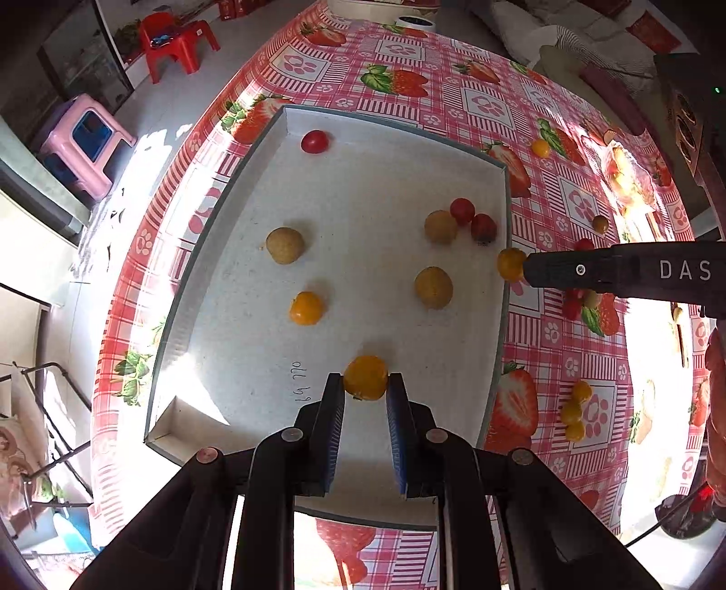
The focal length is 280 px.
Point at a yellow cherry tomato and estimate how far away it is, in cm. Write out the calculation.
Location: (365, 377)
Opposite edges: (363, 400), (367, 355)
Apparent size = √((367 − 363)² + (400 − 355)²) = 45 px
Real size ≈ 2.0 cm
Depth = focal length × real size / apparent size = 280 × 2.0 / 45 = 12.4 cm
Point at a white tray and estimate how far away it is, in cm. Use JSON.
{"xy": [272, 149], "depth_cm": 20.7}
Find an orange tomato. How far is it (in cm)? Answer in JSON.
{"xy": [510, 263], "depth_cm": 14.9}
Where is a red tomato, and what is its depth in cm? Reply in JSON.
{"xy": [315, 142], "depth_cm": 20.3}
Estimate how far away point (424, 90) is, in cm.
26.1
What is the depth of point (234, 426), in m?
0.161
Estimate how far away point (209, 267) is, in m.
0.176
